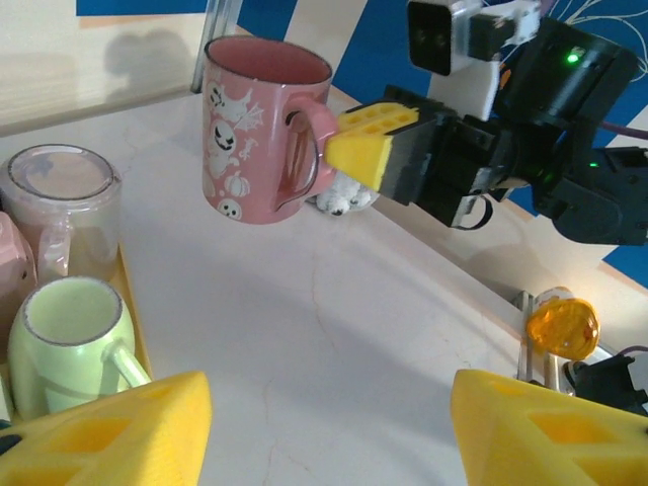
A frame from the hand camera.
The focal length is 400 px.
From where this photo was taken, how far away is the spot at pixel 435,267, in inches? Approximately 26.0 inches.
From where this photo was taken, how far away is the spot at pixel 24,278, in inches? Approximately 11.2 inches.
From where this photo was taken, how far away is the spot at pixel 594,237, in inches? Approximately 11.7 inches.
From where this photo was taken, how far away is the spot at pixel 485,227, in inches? Approximately 27.5 inches.
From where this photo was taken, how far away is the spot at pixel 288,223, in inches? Approximately 22.9 inches.
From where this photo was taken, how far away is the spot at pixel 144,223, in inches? Approximately 18.6 inches.
